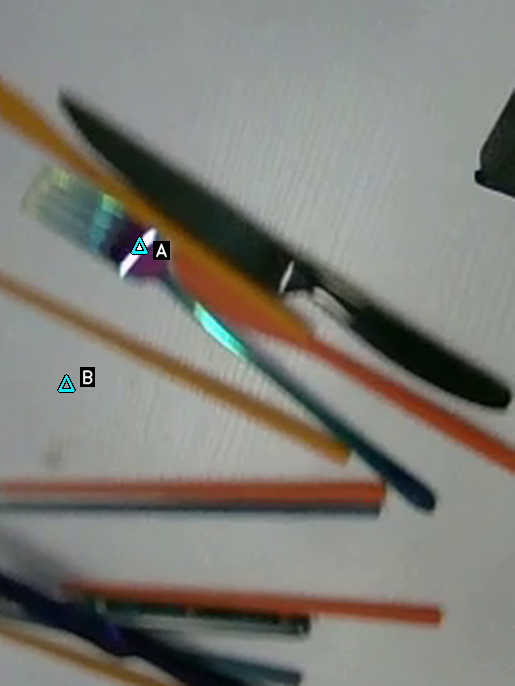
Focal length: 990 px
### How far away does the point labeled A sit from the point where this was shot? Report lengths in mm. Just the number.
424

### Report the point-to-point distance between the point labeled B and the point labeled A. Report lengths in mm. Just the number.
75

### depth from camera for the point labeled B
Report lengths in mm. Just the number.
455

